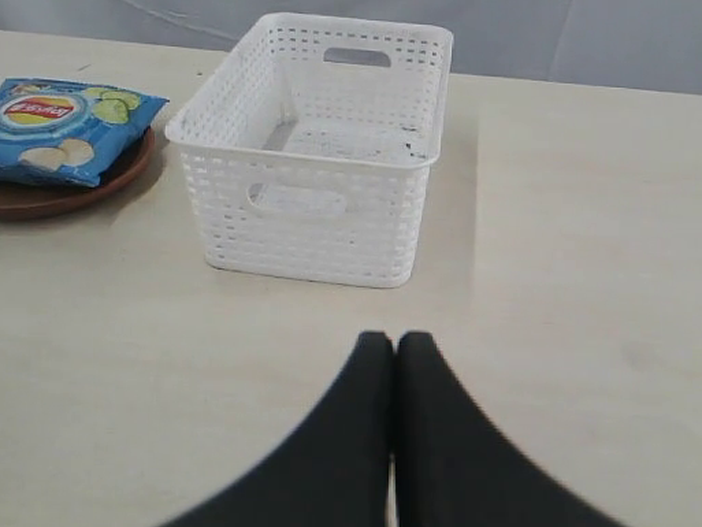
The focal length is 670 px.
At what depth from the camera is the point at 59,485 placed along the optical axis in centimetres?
30.5

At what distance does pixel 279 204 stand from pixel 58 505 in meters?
0.173

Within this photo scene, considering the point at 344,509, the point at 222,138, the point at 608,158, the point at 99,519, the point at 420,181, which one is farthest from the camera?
the point at 608,158

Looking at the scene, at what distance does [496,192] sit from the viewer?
0.490m

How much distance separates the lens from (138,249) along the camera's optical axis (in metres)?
0.429

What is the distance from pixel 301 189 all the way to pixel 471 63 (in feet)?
2.354

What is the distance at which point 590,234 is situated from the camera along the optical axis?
45.3 cm

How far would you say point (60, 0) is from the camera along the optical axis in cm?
99.5

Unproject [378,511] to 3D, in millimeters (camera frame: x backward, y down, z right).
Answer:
(-66, 23, 3)

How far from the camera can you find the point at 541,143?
549 millimetres

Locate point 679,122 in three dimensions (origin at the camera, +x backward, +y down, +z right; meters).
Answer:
(-0.583, -0.125, 0.291)

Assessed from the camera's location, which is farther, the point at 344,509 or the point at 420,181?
the point at 420,181

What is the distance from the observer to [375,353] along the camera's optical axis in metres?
0.106

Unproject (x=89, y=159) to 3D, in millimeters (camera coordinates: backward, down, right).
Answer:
(-442, -68, -169)

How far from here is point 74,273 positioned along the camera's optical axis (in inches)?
16.22

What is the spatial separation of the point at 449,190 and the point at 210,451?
259mm

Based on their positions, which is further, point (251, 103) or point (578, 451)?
point (251, 103)

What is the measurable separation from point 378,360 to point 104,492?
241mm

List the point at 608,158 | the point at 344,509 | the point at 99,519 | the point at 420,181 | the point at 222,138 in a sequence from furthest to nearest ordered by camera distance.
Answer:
the point at 608,158 > the point at 222,138 > the point at 420,181 > the point at 99,519 > the point at 344,509

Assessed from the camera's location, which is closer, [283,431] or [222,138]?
[283,431]

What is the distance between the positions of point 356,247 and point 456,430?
0.985 ft

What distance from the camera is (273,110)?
543 mm

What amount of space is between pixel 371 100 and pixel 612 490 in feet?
1.140
